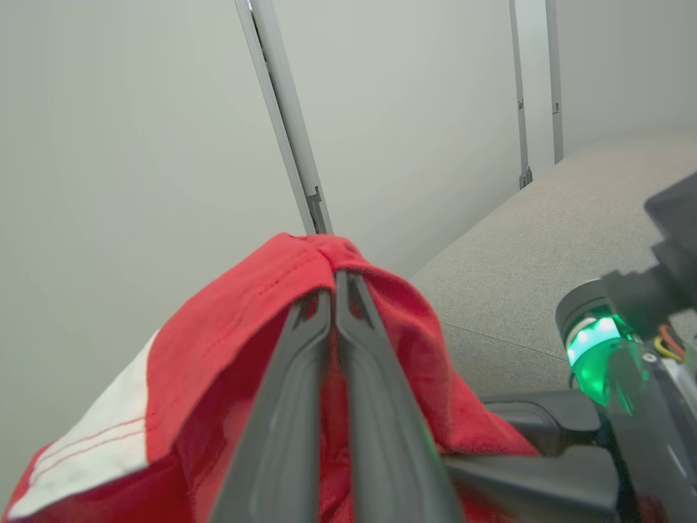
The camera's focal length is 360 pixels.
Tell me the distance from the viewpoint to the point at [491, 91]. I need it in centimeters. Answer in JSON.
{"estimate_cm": 126.9}
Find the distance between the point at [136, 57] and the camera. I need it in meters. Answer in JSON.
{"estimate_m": 0.490}
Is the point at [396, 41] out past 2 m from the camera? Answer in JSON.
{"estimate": false}
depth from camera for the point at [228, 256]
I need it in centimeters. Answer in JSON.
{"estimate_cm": 63.2}
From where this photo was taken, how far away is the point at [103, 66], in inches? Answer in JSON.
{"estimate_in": 18.2}
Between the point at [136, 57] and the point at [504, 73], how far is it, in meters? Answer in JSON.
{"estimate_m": 1.299}
